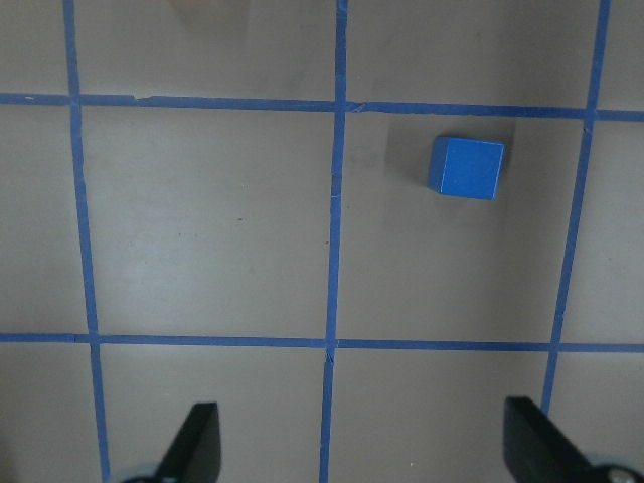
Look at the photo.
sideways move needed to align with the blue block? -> Right: 11.0 centimetres.
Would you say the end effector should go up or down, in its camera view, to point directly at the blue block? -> Up.
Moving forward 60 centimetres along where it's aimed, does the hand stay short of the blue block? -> No.
